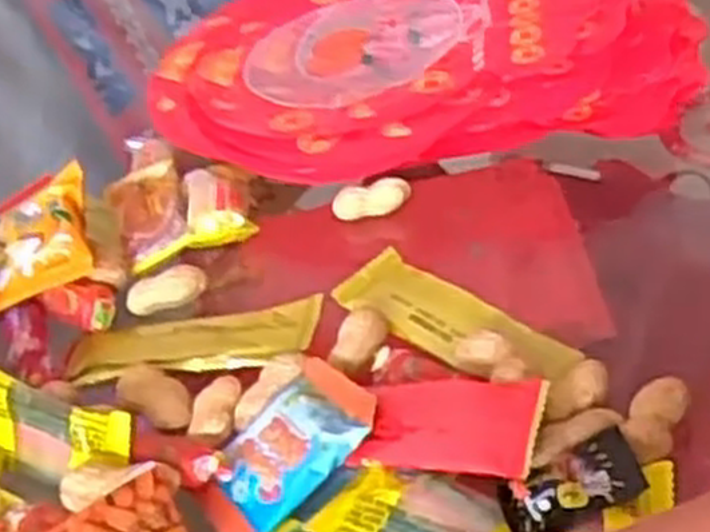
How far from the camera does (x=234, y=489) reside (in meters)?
0.364

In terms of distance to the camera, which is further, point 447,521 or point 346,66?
point 346,66

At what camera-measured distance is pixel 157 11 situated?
1108 millimetres

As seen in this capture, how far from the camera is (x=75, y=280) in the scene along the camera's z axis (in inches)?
17.69

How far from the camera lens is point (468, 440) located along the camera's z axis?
33.6cm

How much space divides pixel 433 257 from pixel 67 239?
41.0 centimetres

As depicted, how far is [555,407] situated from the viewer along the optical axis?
359 mm

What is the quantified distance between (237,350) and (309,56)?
0.596ft

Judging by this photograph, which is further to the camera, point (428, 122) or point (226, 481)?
point (428, 122)

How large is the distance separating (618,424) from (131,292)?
0.684 ft

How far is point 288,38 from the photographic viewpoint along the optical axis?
0.545m

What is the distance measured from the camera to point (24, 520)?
364 millimetres

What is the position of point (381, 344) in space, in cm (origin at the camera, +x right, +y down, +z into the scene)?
(1.0, 2.9, 40.0)

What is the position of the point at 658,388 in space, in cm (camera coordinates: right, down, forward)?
(10.0, 4.0, 34.6)

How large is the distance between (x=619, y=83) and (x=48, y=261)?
0.824 feet

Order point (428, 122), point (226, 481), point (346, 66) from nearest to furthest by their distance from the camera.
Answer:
point (226, 481)
point (428, 122)
point (346, 66)

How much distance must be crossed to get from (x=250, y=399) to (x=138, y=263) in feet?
0.362

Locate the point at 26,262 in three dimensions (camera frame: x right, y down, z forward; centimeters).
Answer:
(-13.1, -0.2, 45.0)

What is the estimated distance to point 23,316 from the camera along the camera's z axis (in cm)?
44.7

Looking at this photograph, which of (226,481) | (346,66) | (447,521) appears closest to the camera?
(447,521)

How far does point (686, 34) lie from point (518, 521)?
0.281 m

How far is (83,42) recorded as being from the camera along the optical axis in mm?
1052
